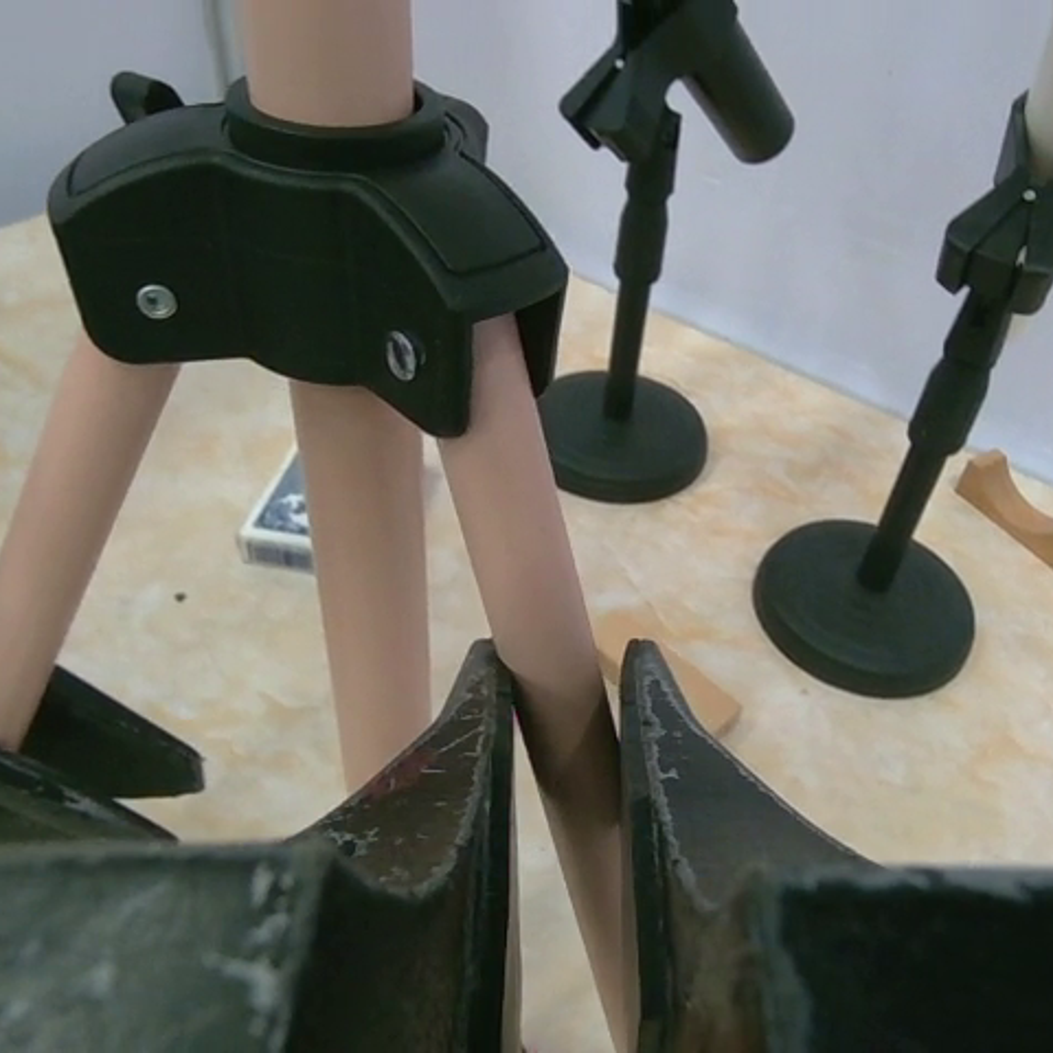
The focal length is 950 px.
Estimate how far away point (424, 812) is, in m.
0.082
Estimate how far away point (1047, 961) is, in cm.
3.2
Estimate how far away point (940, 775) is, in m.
0.412
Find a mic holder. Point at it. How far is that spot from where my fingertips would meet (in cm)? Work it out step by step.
Where the fingertips would meet: pixel (582, 664), depth ≈ 14.9 cm
Mic holder: pixel (863, 602), depth ≈ 46.0 cm
Ahead = object depth - fingertip depth = 46.0 - 14.9 = 31.1 cm
Right of the fingertips ≈ 12.7 cm
Down from the fingertips ≈ 1.3 cm
Distance = √(ahead² + right² + down²) = √(31.1² + 12.7² + 1.3²) = 33.6 cm
